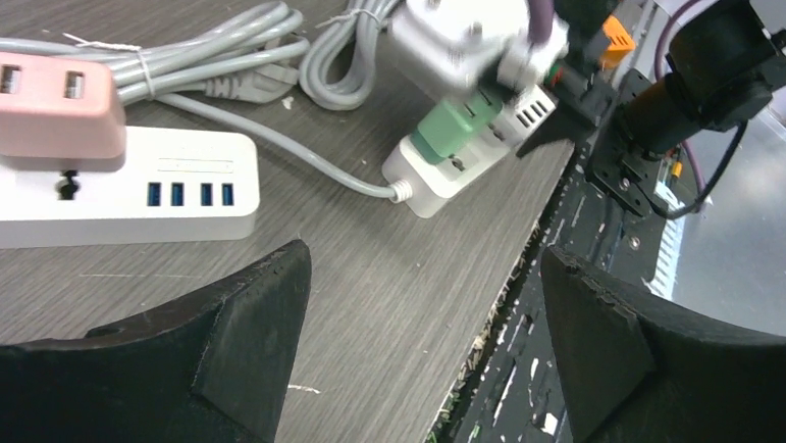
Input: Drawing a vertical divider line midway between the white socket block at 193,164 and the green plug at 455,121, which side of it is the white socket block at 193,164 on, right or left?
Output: left
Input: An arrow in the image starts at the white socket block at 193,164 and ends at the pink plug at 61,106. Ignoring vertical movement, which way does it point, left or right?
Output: left
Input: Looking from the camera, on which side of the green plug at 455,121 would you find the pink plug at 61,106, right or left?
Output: left
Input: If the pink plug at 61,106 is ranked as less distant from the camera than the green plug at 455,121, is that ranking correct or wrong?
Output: correct
